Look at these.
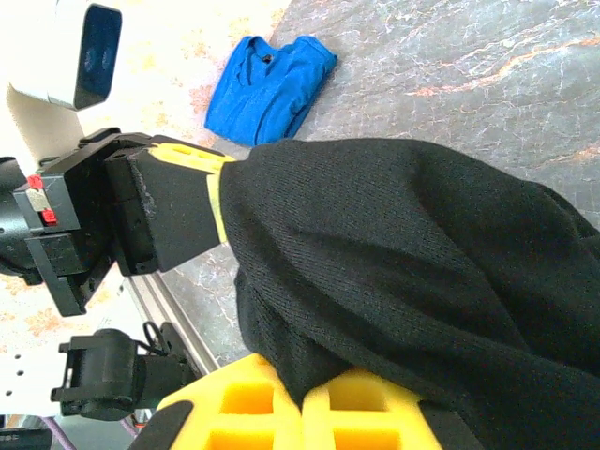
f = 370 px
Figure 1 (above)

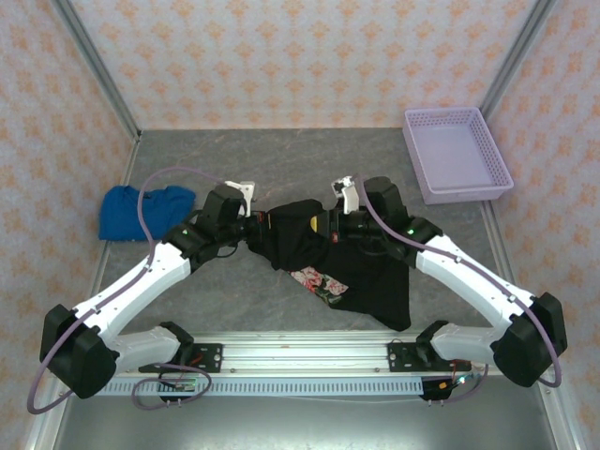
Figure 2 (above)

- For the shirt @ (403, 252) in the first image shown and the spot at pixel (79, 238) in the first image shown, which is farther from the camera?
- the spot at pixel (79, 238) in the first image shown
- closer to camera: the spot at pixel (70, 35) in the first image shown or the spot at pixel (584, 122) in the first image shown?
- the spot at pixel (70, 35) in the first image shown
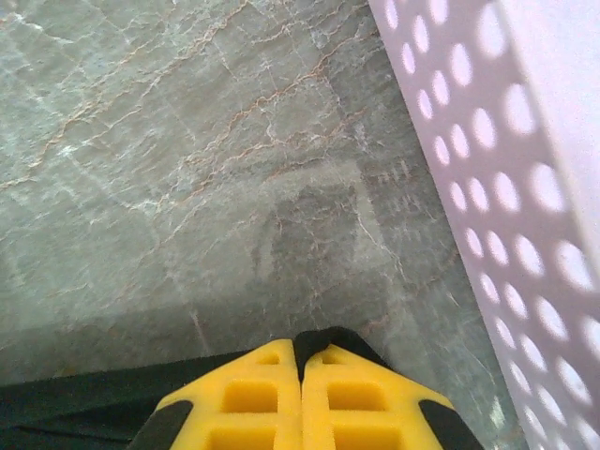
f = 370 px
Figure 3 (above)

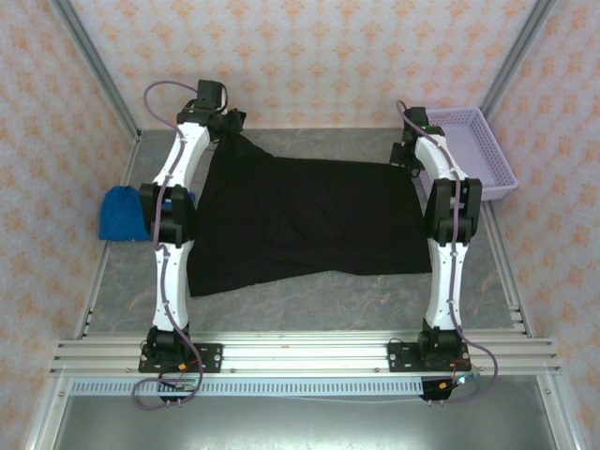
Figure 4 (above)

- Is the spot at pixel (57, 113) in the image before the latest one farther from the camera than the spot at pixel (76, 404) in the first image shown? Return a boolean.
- false
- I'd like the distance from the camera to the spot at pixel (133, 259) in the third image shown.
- 5.4 inches
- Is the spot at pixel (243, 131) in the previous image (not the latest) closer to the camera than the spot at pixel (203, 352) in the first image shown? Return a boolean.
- true
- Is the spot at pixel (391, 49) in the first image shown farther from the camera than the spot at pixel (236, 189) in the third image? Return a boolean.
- true
